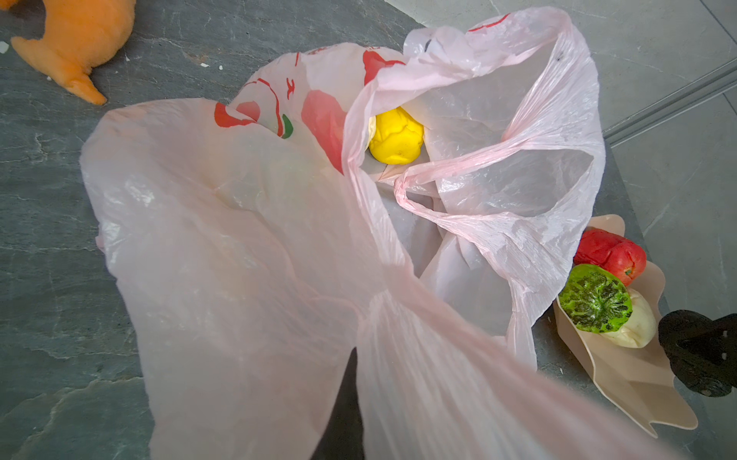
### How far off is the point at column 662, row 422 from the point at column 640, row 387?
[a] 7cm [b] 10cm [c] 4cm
c

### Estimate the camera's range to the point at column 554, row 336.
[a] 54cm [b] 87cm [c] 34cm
c

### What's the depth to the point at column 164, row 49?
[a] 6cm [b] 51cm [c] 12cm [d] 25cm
d

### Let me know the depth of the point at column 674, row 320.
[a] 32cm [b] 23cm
a

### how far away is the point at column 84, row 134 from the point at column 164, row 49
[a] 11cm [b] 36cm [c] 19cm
a

